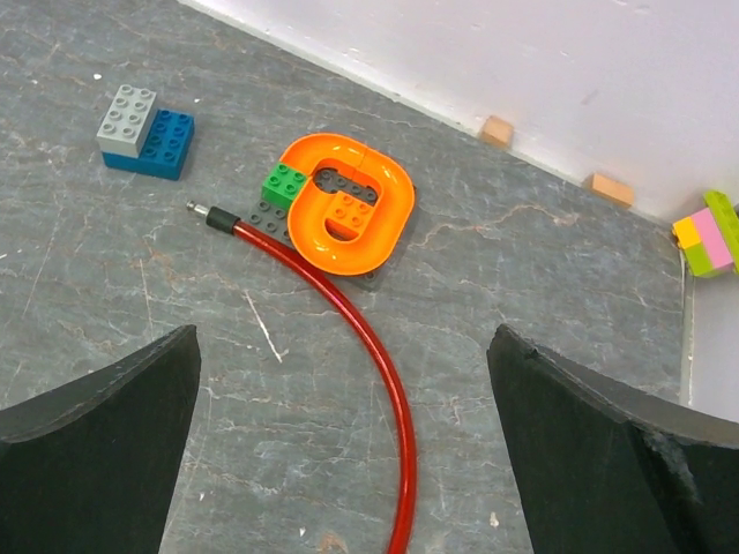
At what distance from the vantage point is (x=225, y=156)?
472 millimetres

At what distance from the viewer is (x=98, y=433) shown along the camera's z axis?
8.6 cm

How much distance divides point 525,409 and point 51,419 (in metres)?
0.098

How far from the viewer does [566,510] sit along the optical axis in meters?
0.098

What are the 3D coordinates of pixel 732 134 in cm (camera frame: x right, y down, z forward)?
(35.6, -14.0, 50.1)

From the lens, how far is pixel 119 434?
9.4cm

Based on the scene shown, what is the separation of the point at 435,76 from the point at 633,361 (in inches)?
14.22

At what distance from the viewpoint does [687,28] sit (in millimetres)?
444

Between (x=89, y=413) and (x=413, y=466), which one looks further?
(x=413, y=466)

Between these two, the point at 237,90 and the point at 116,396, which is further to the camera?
the point at 237,90

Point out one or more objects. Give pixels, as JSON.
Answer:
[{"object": "red cable", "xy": [372, 335]}, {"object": "orange ring", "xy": [348, 202]}]

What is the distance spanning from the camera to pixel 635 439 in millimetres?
75

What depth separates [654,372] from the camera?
0.476m

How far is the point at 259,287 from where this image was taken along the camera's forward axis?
1.366 feet

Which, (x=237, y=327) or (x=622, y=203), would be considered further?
(x=622, y=203)

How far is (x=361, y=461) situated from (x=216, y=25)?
1.601 feet

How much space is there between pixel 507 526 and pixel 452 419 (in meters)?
0.086

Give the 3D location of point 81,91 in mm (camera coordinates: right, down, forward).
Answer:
(-278, -179, 467)
